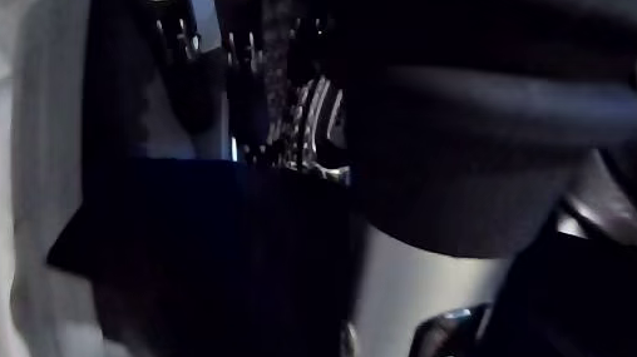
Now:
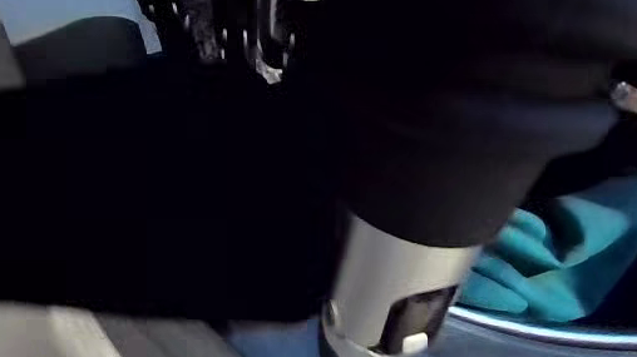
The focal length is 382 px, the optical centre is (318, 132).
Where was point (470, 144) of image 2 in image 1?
on the gripper
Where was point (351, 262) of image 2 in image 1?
on the gripper
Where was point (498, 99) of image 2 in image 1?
on the gripper
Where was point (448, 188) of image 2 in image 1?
on the gripper
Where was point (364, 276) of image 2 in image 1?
on the gripper
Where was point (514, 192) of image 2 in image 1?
on the gripper
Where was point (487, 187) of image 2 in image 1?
on the gripper
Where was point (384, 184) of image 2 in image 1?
on the gripper
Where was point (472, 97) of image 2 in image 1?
on the gripper
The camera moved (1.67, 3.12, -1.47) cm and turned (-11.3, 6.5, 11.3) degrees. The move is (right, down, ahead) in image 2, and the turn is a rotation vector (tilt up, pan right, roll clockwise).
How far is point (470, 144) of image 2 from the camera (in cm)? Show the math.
In image 1: it moves with the camera, so can't triangulate
Estimated depth ≈ 7.3 cm
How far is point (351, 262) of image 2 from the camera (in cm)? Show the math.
In image 1: it moves with the camera, so can't triangulate
Estimated depth ≈ 10.3 cm
